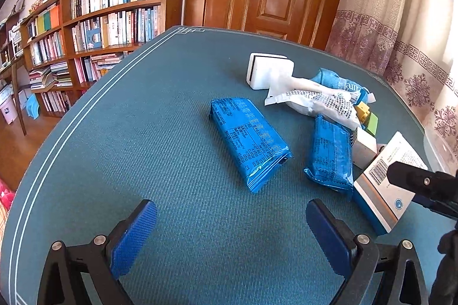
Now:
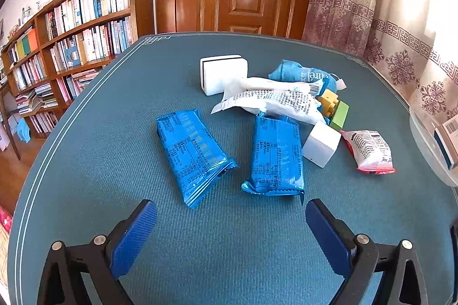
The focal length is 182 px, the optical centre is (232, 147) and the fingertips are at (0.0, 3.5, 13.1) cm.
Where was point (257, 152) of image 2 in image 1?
[318, 146]
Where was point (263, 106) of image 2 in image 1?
[310, 106]
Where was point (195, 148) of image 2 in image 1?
[257, 133]
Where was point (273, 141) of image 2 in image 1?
[331, 139]
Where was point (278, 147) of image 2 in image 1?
[334, 146]
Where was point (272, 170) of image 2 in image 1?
[330, 163]
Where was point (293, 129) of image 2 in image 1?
[345, 133]
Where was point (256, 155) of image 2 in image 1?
[317, 148]
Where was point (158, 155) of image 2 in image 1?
[210, 137]
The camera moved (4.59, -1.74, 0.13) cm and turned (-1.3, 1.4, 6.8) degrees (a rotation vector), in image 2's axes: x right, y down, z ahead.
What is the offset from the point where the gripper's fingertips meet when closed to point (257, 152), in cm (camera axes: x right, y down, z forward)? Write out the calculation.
Same point in image 1: (318, 146)
Lens distortion: too large to triangulate
Depth ≈ 15.0 cm
Right of the camera = (x − centre x) × depth / focal length = (257 − 232) × 15.0 / 182 = 2.1 cm
Down from the camera = (y − centre y) × depth / focal length = (152 − 147) × 15.0 / 182 = 0.4 cm
From the fingertips = (right, down, depth) − fingertips = (2.1, 0.4, 15.0) − (0.0, 3.5, 13.1) = (2.1, -3.1, 1.9) cm
Would closing now pinch that exact spot? no
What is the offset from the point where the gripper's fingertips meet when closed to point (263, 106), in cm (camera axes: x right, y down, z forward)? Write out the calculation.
Same point in image 1: (310, 106)
Lens distortion: too large to triangulate
Depth ≈ 19.4 cm
Right of the camera = (x − centre x) × depth / focal length = (263 − 232) × 19.4 / 182 = 3.3 cm
Down from the camera = (y − centre y) × depth / focal length = (106 − 147) × 19.4 / 182 = -4.4 cm
From the fingertips = (right, down, depth) − fingertips = (3.3, -4.4, 19.4) − (0.0, 3.5, 13.1) = (3.3, -7.9, 6.3) cm
Would closing now pinch that exact spot? no
